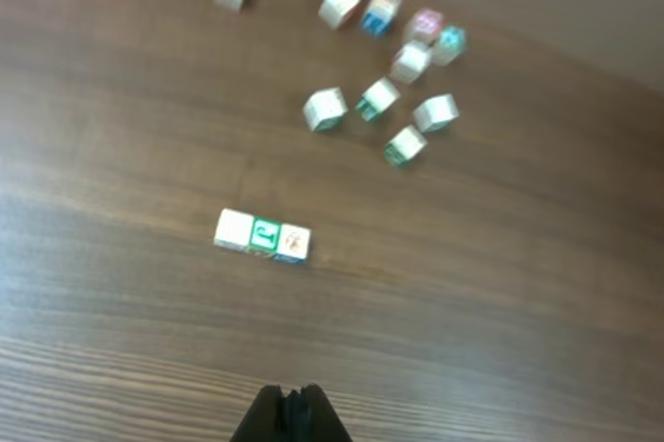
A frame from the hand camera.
The real width of the pale cube at column 325, row 108 is roughly 4 cm.
